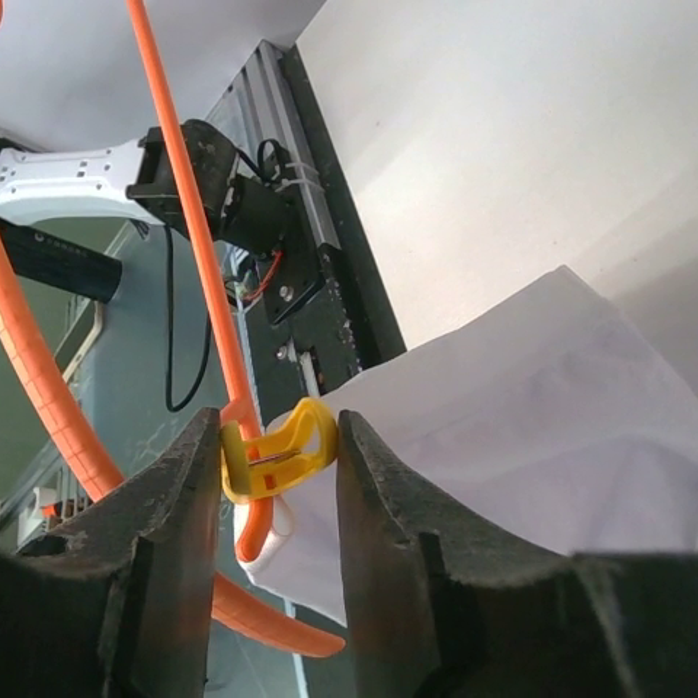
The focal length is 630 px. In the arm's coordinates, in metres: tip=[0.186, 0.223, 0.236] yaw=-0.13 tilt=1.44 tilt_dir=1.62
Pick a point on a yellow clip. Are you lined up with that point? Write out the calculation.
Yellow clip: at (281, 466)
Spot straight below the gripper: (690, 522)
Gap right in the image ≈ 0.008 m, ignoring height (the point only appears left of the landing spot because of the viewpoint)
Gap up in the image ≈ -0.013 m, ignoring height (the point only appears above the landing spot because of the viewpoint)
Image right, in the arm's axes = (cos(yaw), sin(yaw)) = (cos(-0.13), sin(-0.13)) = (0.992, -0.130)
Image up, in the arm's axes = (-sin(yaw), cos(yaw)) = (0.130, 0.992)
Move = gap right · image right + gap up · image up = 0.008 · (0.992, -0.130) + (-0.013) · (0.130, 0.992) = (0.006, -0.014) m
Goal = tip + move = (0.186, 0.223) + (0.006, -0.014) = (0.192, 0.209) m
Distance to move = √(0.006² + (-0.014)²) = 0.015 m
Lined up (within 0.02 m)? 0.015 < 0.02, so yes
